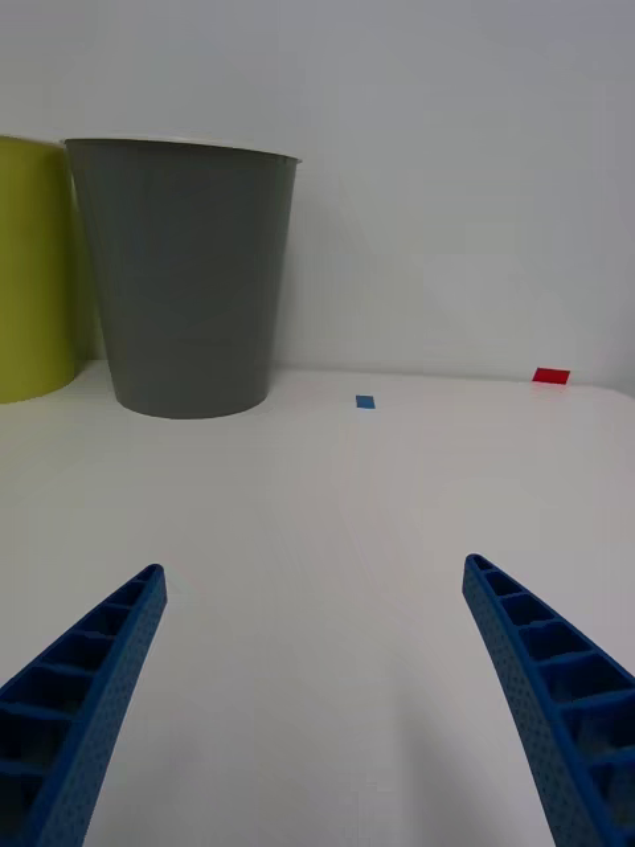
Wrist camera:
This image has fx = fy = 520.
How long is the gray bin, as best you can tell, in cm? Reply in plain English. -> Probably 23.1 centimetres.
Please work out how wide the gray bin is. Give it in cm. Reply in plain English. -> I'd estimate 16.3 centimetres.
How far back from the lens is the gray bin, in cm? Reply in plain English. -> About 42.0 centimetres from the camera.
